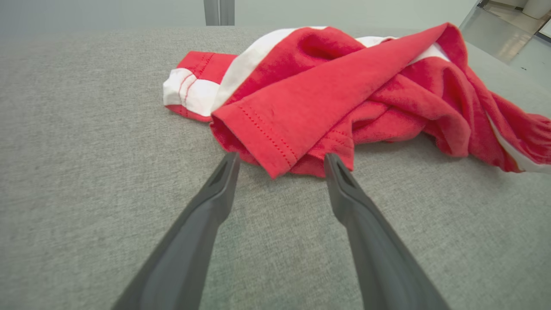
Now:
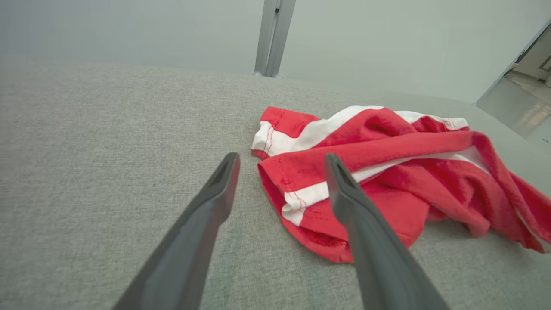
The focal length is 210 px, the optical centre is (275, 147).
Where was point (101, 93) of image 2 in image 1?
out of view
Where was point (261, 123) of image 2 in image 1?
[174, 70]
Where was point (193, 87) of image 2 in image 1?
[103, 46]
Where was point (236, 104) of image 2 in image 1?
[157, 58]
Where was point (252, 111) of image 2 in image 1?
[177, 62]
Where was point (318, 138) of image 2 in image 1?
[242, 75]
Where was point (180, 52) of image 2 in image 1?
[114, 18]
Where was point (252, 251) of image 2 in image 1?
[162, 229]
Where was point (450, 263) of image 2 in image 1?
[420, 203]
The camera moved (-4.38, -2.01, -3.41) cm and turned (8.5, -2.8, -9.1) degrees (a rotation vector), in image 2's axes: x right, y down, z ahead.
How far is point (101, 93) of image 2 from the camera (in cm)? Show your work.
In image 1: out of view, so can't triangulate
Depth ≈ 21.3 cm
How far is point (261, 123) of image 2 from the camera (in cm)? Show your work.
In image 1: (174, 70)
Lens distortion: small
Without the rotation = (174, 70) rotated by (-8.5, 2.8, 9.1) degrees = (201, 92)
Parallax in x = 201 - 261 = -60 px
Pixels from centre = 201 - 275 = -74 px
Depth = (focal length × move right - pixels from centre × move ahead) / parallax = (210 × (-4.38) - (-74) × (-3.41)) / (-60) = (-919.8 - 252.34) / (-60) = -1172.14 / (-60) = 19.5 cm
